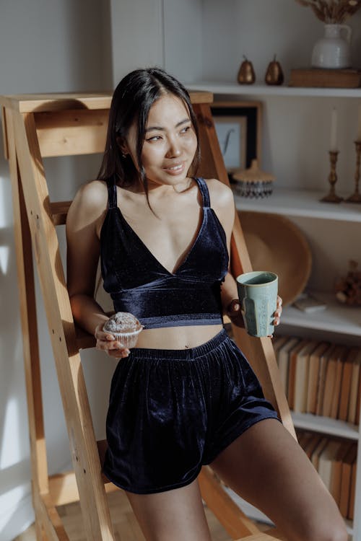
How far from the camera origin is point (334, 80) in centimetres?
199

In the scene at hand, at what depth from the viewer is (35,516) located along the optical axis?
2025 mm

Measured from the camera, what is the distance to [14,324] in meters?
2.12

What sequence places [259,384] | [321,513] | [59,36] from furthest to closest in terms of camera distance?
[59,36] > [259,384] > [321,513]

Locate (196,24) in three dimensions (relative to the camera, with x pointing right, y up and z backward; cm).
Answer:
(5, 85, -232)

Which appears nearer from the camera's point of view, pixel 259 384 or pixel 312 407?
pixel 259 384

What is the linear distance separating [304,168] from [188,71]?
52 cm

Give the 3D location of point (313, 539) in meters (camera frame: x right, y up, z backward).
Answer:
(0.26, -0.52, -1.30)

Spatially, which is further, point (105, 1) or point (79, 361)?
point (105, 1)

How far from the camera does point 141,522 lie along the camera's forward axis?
139 cm

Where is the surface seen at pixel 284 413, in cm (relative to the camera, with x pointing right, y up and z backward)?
(25, -35, -163)

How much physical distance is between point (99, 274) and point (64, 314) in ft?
2.75

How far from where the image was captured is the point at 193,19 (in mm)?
2299

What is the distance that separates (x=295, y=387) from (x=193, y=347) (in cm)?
90

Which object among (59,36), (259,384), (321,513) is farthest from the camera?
(59,36)

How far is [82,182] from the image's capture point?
7.44ft

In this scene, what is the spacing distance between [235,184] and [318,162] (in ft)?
0.96

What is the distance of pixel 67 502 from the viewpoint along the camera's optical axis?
6.46ft

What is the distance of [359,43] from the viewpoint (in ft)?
6.95

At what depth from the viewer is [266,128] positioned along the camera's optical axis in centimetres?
234

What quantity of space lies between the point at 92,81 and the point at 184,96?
82 centimetres

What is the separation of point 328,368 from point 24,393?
1.01 m

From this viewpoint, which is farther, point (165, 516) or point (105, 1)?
point (105, 1)
